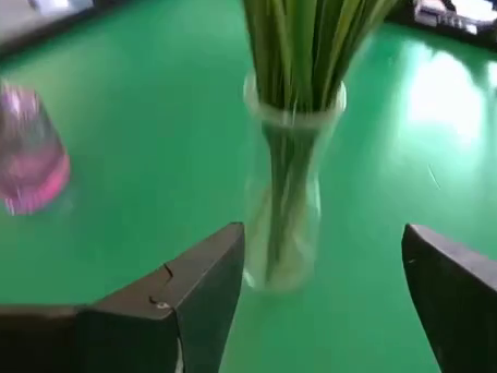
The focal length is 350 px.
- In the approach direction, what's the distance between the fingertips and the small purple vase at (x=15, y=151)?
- ~139 mm.
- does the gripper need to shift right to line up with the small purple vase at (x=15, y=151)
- No.
